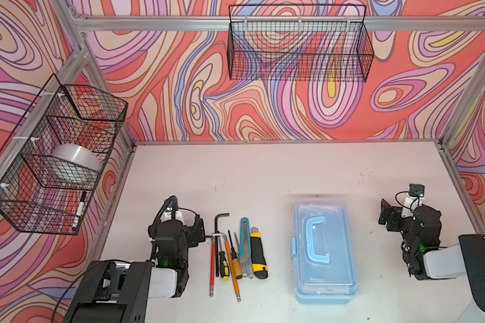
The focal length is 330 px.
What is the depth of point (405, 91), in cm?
113.1
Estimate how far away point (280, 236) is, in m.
0.982
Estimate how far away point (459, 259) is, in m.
0.610
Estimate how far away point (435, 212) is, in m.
0.773
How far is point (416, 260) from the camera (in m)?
0.755
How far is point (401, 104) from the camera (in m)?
1.175
